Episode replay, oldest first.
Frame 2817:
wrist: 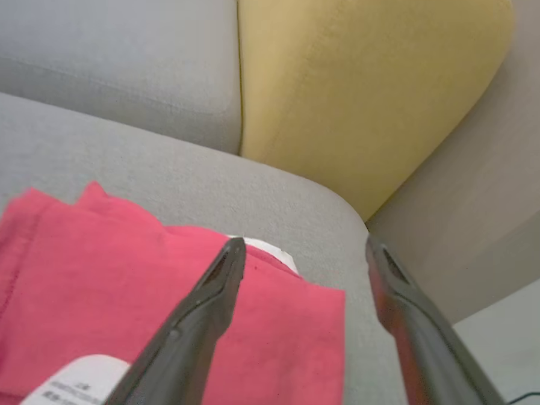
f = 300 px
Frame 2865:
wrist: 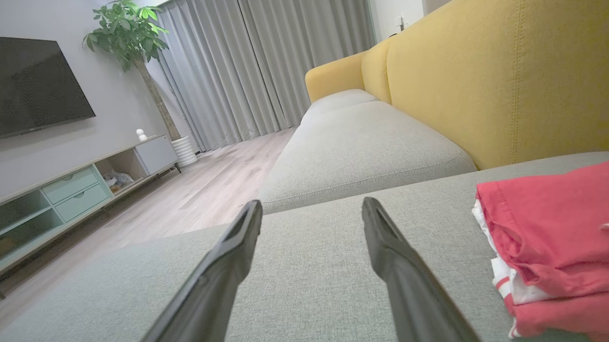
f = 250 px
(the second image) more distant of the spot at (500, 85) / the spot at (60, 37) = the spot at (60, 37)
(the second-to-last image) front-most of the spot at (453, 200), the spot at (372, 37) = the spot at (372, 37)
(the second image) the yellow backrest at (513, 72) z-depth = 434 mm
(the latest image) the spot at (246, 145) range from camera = 3464 mm
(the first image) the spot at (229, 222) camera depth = 305 mm
